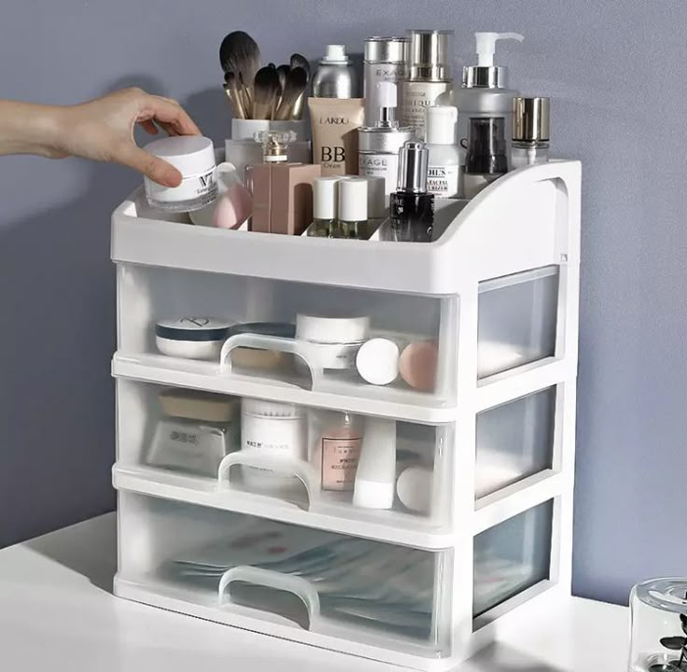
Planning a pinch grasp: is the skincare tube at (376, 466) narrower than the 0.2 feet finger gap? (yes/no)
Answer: Yes
